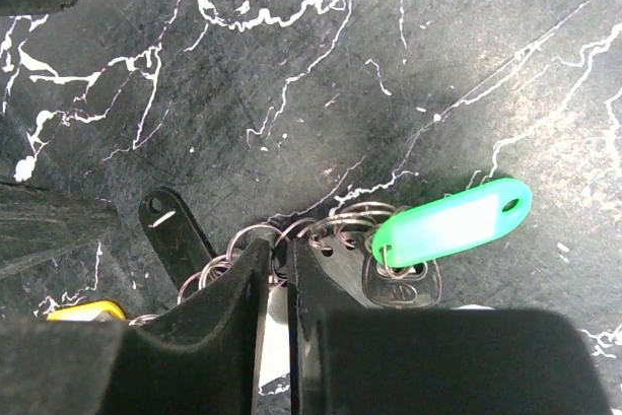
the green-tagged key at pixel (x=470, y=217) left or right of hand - right
